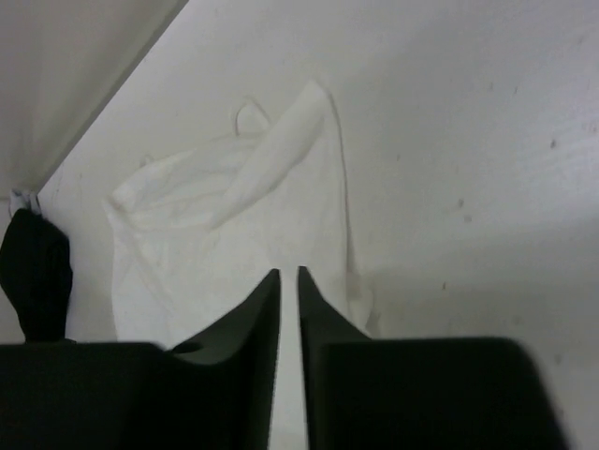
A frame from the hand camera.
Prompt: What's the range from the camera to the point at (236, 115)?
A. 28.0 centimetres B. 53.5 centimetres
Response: A. 28.0 centimetres

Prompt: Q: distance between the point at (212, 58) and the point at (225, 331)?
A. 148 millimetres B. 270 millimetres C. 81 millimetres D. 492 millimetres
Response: B. 270 millimetres

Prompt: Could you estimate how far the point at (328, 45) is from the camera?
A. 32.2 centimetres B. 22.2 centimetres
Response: B. 22.2 centimetres

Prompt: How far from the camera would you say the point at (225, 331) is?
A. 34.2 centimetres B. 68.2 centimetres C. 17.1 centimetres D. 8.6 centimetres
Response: D. 8.6 centimetres

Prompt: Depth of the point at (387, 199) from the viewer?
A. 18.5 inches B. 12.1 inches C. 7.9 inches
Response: C. 7.9 inches

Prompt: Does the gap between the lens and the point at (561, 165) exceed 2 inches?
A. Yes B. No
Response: A. Yes

